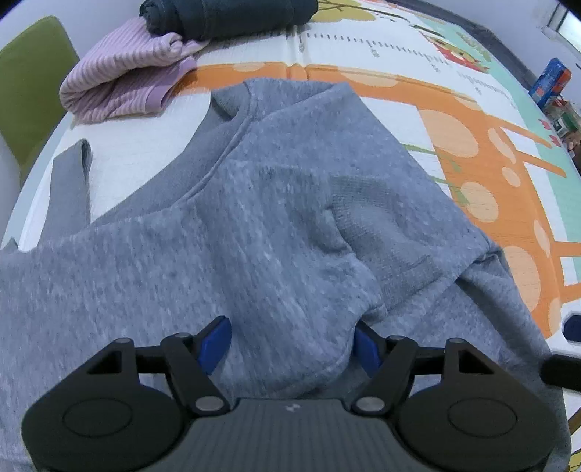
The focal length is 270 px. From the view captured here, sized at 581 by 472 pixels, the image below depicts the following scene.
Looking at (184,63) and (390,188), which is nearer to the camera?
(390,188)

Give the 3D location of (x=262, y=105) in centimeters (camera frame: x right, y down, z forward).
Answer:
(-2.2, -10.2, 19.7)

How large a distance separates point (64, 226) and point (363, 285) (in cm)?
21.1

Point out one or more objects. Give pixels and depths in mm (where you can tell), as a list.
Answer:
- grey sweater (253, 236): 142 mm
- green chair (22, 92)
- folded lilac garment (125, 77): 229 mm

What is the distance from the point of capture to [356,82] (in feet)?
0.895

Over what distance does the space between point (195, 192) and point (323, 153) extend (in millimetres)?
92

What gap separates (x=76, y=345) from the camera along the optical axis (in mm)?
125

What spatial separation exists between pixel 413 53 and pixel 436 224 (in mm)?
346

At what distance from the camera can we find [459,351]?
74mm

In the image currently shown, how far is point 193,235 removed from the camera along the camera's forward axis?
16.0cm

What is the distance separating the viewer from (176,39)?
0.791ft

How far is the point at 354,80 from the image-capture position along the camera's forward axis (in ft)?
0.902

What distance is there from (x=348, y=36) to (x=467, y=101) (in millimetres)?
200

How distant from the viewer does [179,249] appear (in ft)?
0.516

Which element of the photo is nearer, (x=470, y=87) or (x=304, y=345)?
(x=304, y=345)

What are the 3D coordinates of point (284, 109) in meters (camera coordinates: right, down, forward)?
(-0.004, -0.095, 0.192)

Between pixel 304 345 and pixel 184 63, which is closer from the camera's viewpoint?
pixel 304 345

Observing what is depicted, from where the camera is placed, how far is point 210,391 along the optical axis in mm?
60
